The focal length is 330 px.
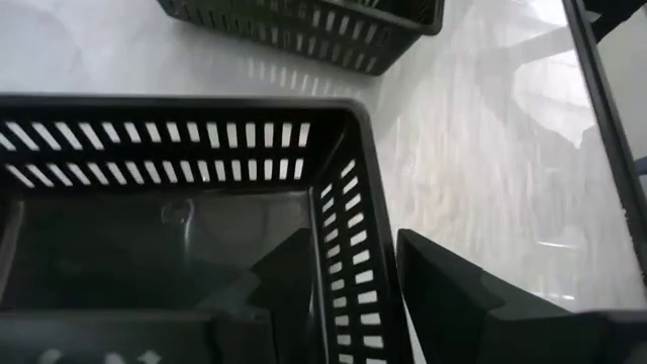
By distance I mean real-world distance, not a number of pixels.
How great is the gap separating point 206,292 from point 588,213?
219 mm

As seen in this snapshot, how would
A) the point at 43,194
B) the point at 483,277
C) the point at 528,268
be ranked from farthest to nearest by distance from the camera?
the point at 528,268 > the point at 43,194 > the point at 483,277

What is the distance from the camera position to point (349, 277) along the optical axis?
0.127 meters

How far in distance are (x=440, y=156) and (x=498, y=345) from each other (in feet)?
0.485

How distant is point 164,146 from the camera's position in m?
0.119

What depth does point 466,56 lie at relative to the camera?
0.229 m

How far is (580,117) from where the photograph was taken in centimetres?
22.9

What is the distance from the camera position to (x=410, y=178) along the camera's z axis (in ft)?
0.592

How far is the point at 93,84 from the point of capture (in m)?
0.165

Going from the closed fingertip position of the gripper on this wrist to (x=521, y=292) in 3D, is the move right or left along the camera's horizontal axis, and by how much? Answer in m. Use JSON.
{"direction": "right", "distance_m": 0.029}

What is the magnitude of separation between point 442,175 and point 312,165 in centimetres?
8.2

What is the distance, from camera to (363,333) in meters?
0.114

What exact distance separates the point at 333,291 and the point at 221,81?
12.6 centimetres

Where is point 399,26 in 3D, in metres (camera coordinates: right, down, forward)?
(0.032, -0.071, 0.146)

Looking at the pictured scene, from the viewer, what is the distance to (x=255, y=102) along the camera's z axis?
111 millimetres

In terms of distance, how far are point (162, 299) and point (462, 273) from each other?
0.389 ft

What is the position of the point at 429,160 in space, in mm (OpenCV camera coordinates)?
(59, -14, 188)

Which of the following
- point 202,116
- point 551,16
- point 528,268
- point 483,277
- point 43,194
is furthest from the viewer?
point 551,16

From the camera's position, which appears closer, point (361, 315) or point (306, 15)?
point (361, 315)

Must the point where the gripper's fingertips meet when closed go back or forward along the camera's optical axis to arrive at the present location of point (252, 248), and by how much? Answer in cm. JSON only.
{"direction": "forward", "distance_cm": 3.8}

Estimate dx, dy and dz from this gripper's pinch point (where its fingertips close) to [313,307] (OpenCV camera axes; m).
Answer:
(-0.016, 0.035, 0.035)

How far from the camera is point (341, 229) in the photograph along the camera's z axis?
0.438ft

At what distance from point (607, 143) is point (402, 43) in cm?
17.5

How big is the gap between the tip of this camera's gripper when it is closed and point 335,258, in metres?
0.034

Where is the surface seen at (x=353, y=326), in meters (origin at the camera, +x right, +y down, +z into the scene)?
(0.010, 0.053, 0.121)

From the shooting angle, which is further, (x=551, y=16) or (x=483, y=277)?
(x=551, y=16)

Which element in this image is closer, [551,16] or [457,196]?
[457,196]
